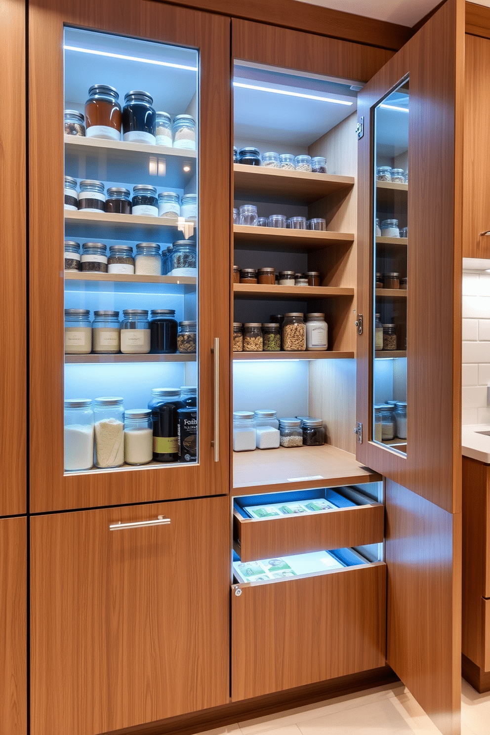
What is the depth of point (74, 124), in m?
1.374
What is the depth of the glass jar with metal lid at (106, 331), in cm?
144.5
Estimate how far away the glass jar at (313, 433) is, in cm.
212.5
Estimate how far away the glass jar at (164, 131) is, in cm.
149.2
